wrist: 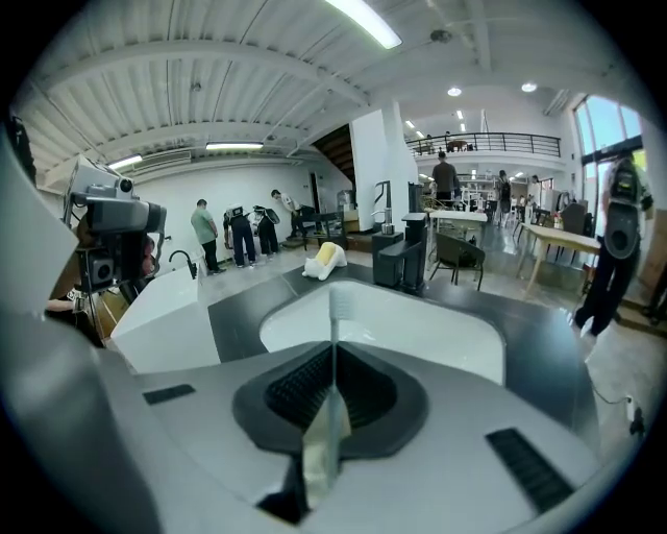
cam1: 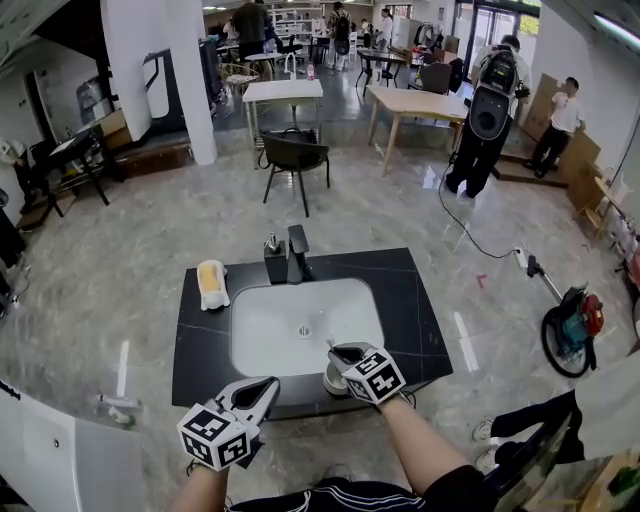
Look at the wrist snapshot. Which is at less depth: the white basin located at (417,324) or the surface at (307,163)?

the white basin located at (417,324)

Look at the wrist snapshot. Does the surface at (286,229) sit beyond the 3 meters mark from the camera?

yep

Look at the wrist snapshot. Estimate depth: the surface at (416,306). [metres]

0.30 meters

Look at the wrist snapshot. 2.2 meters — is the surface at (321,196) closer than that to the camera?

nope

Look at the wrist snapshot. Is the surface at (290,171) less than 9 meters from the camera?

yep

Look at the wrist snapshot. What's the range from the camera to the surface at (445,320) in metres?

0.25 meters

